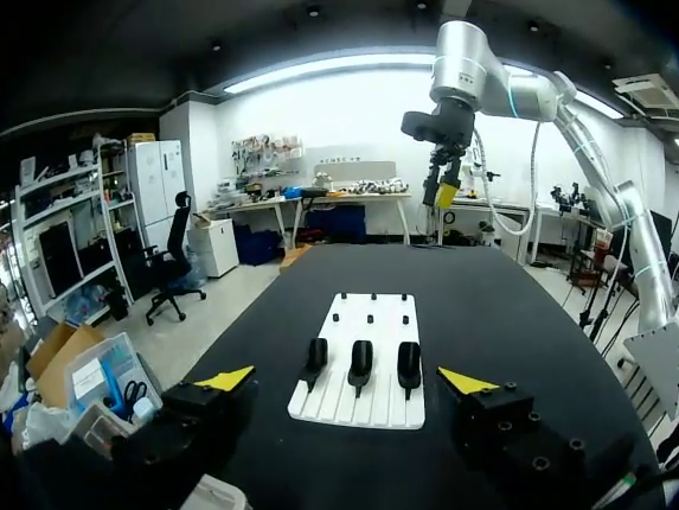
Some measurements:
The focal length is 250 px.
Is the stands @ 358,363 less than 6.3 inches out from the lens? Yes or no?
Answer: no
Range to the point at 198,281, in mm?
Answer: approx. 2471 millimeters
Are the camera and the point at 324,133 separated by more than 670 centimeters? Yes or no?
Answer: no
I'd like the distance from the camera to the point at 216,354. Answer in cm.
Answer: approx. 36 centimeters
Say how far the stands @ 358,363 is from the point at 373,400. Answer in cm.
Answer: approx. 5 centimeters
